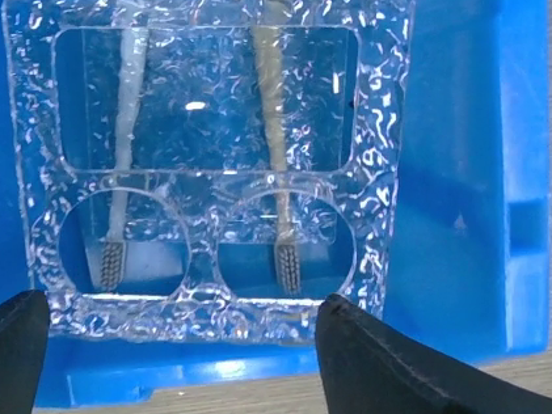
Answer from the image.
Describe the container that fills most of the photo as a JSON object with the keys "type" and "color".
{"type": "plastic bin", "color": "blue"}
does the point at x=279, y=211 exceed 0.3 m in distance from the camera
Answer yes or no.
no
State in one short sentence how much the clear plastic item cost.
The photo doesn't show what the clear plastic item cost, so I can't tell.
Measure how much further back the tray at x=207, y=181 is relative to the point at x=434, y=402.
0.069 m
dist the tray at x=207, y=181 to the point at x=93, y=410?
0.164 m
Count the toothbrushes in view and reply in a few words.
Two toothbrushes
